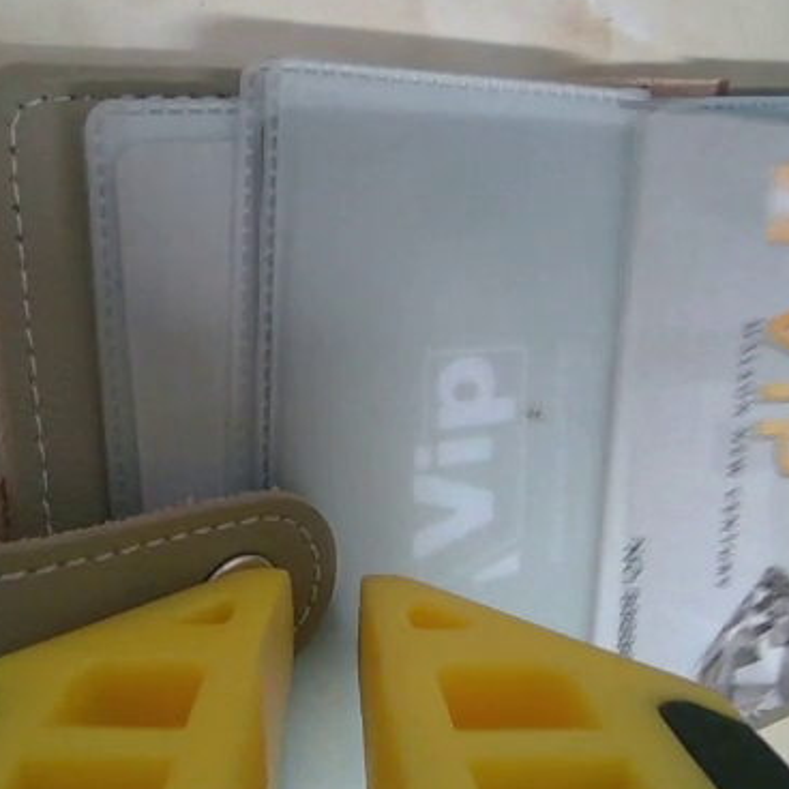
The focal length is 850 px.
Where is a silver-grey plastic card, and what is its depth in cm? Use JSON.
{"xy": [172, 179], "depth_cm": 8.9}
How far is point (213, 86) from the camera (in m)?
0.095
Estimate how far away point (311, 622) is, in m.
0.094
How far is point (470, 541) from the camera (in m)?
0.103
